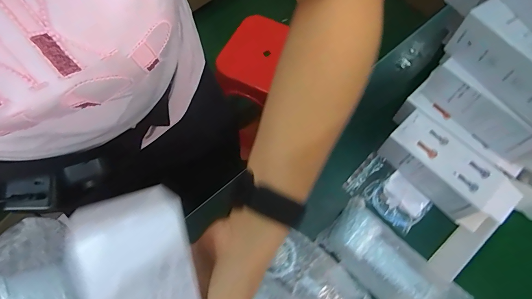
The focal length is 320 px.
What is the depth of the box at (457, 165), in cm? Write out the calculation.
Edge pixels: (396, 128), (505, 219)
Real size ≈ 22.4 cm
Size in the image = √((505 − 396)² + (219 − 128)²) = 142 px
Depth = focal length × real size ÷ size in the image = 320 × 22.4 ÷ 142 = 50.5 cm
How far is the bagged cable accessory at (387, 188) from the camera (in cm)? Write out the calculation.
Edge pixels: (357, 168), (418, 222)
Real size ≈ 13.4 cm
Size in the image = √((418 − 357)² + (222 − 168)²) = 81 px
Depth = focal length × real size ÷ size in the image = 320 × 13.4 ÷ 81 = 52.9 cm
